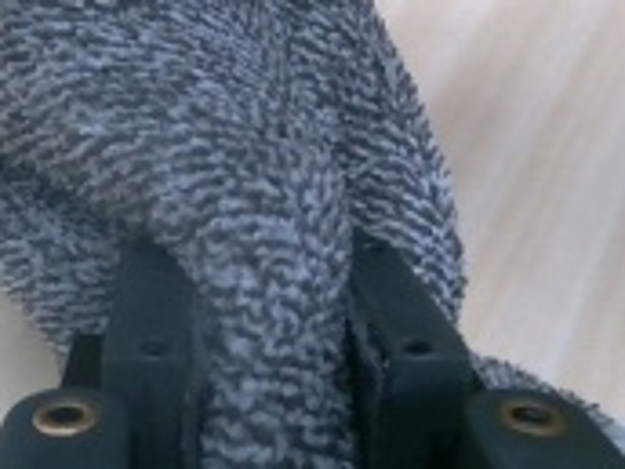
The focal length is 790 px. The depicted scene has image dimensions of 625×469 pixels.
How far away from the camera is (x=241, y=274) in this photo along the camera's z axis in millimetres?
83

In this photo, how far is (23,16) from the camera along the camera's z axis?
0.304 ft

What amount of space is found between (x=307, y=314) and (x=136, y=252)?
0.022m

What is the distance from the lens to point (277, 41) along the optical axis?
0.103m

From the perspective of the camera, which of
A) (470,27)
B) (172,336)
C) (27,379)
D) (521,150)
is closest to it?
(172,336)

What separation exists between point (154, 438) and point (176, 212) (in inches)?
1.02

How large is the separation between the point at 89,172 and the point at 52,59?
0.048 ft

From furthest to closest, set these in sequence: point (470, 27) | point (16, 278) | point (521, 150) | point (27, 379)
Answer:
point (470, 27) → point (521, 150) → point (27, 379) → point (16, 278)

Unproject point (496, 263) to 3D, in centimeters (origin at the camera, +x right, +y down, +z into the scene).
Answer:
(4.4, 0.7, 20.3)

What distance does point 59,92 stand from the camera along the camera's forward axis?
9.0cm

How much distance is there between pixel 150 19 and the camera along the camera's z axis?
95 millimetres

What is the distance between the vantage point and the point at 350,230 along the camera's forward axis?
96 millimetres

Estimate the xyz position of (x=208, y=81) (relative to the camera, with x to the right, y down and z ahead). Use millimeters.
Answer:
(-12, -18, 93)

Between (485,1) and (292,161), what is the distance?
0.185 metres

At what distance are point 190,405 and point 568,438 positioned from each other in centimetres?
3.3

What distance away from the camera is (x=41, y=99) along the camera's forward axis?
0.090 m

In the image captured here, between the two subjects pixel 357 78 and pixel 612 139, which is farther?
pixel 612 139

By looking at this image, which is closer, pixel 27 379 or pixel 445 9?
pixel 27 379

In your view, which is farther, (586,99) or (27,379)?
(586,99)

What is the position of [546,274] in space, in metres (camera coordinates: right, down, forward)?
(0.056, 0.010, 0.206)

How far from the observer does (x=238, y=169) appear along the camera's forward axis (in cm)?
8.8

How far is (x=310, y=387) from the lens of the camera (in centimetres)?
8.1
